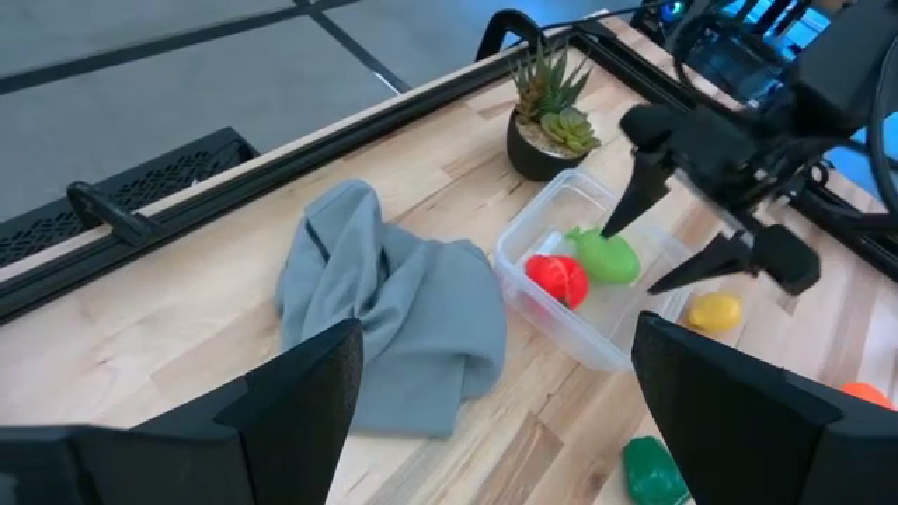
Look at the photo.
Prompt: Nudging the red fruit located at [556, 272] sideways with fingers on its right side in the camera's view: toward the gripper or away from the gripper?
Response: toward the gripper

Prompt: Would the light green fruit located at [606, 257] survive a crop that discards the left half of the image?
Response: yes

